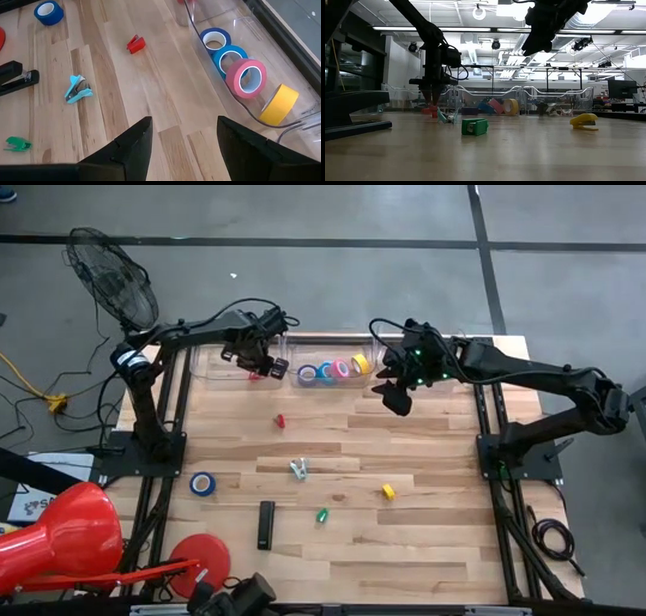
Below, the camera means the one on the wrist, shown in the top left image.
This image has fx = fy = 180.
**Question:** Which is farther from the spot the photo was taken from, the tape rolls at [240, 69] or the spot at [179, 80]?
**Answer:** the spot at [179, 80]

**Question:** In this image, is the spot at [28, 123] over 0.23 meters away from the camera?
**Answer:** yep

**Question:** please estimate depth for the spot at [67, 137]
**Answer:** about 0.34 meters

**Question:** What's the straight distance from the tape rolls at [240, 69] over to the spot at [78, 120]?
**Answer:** about 0.30 meters

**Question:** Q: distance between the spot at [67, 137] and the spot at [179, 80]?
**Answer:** about 0.23 meters

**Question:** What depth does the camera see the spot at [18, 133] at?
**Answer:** about 0.36 meters

